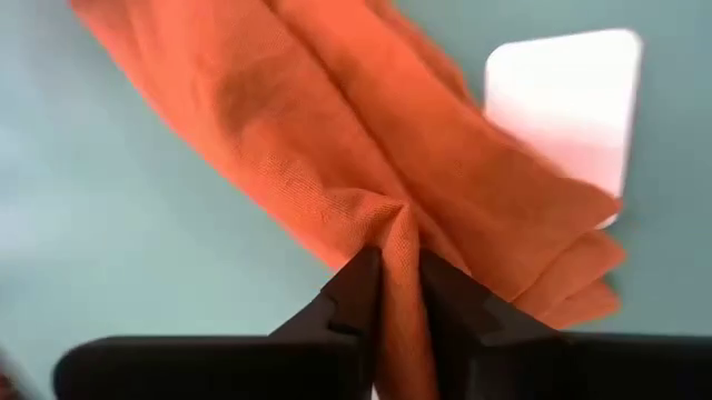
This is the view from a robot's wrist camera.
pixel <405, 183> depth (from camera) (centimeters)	11.1
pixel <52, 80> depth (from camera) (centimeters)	21.3
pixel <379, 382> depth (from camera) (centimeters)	8.3
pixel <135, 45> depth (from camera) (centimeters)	14.4
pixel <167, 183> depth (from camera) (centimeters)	18.0
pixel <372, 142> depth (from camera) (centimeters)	11.3
